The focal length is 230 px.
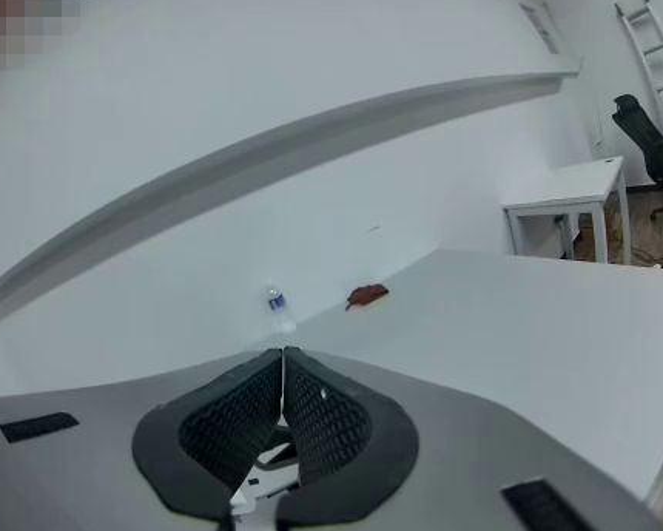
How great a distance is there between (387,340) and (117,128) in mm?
1028

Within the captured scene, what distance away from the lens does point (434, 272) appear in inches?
36.84

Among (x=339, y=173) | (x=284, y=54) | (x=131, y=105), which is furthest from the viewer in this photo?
(x=339, y=173)

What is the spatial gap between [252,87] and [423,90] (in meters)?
0.73

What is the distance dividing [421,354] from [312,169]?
705 millimetres

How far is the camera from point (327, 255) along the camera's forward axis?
3.044 feet

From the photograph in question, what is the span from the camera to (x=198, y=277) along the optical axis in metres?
0.76

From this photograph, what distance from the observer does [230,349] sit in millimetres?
856

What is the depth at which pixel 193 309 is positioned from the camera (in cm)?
77.5

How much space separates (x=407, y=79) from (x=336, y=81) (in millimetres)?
324

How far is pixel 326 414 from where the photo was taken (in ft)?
0.27

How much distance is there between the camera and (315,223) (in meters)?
0.89

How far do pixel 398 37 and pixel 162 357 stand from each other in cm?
166.6

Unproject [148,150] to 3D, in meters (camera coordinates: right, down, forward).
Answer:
(-0.528, -0.338, 0.497)

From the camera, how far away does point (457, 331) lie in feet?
1.91

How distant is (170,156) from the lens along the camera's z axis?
1.730 ft

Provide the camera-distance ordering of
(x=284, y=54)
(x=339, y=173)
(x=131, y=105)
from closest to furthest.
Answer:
1. (x=131, y=105)
2. (x=284, y=54)
3. (x=339, y=173)

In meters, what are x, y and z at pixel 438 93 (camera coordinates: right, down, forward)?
(0.569, -0.806, 0.959)

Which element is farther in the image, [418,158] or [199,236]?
[418,158]

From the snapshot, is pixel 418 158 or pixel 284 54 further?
pixel 418 158

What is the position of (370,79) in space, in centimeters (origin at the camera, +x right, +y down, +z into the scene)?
(18.0, -67.0, 71.9)

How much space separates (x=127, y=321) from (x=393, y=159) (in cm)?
129.9
